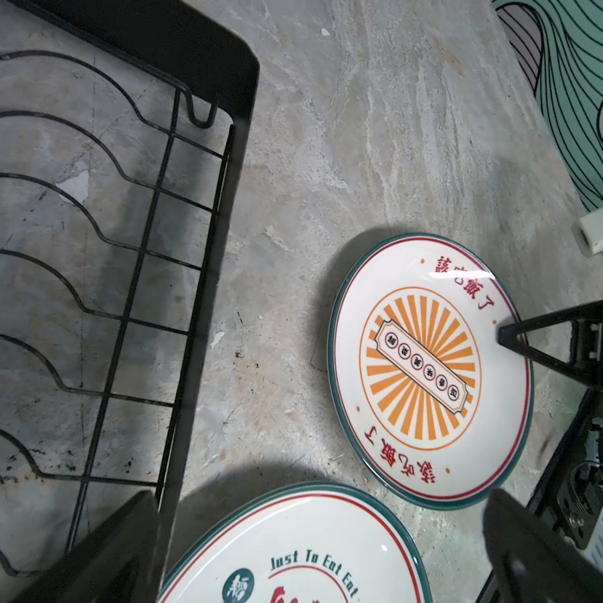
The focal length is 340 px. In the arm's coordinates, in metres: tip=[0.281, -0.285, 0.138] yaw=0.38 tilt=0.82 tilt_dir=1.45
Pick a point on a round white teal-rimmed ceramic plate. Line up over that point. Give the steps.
Round white teal-rimmed ceramic plate: at (315, 543)
Spot straight below the gripper: (225, 440)
Gap right in the picture: about 0.059 m
Gap up in the picture: about -0.061 m
Picture right, in the arm's axes = (cos(yaw), sin(yaw)) = (cos(0.38), sin(0.38)) = (0.929, 0.371)
Picture up, in the arm's axes = (-sin(yaw), cos(yaw)) = (-0.371, 0.929)
Move = gap right * picture right + gap up * picture up = 0.059 * (0.929, 0.371) + (-0.061) * (-0.371, 0.929) = (0.077, -0.035) m
Target = tip + move = (0.281, -0.285) + (0.077, -0.035) = (0.358, -0.320) m
Length of the move = sqrt(0.077^2 + (-0.035)^2) = 0.085 m
Lined up to begin with (within 0.02 m)? 0.085 >= 0.02, so no
